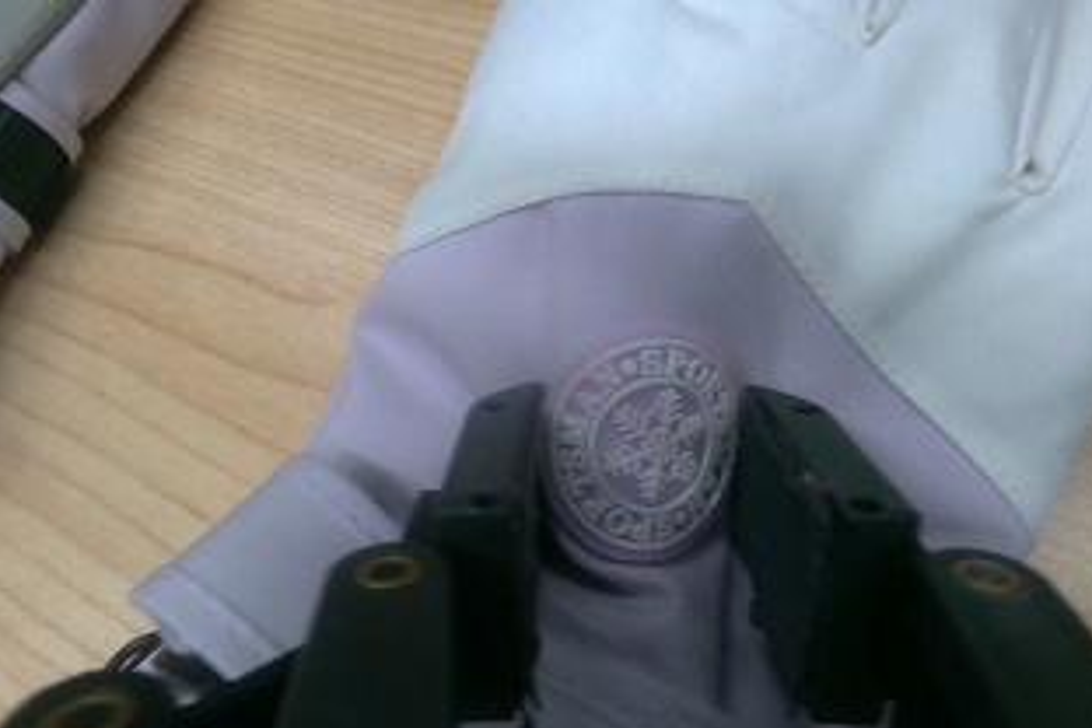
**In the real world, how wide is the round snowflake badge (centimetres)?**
2.2 centimeters

